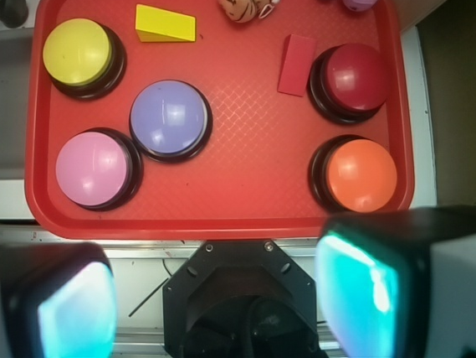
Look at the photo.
- width of the wedge (mm): 33
- the wedge length estimate (mm): 63
- the wedge depth value (mm): 284
